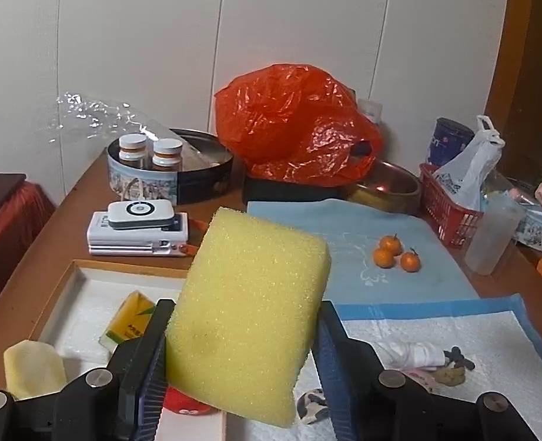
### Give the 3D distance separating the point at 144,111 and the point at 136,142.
230 millimeters

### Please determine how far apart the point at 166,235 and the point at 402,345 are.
344 millimeters

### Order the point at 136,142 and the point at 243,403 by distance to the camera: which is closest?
the point at 243,403

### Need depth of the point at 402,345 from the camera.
366 millimeters

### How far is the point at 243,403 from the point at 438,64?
995 millimeters

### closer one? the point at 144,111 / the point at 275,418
the point at 275,418

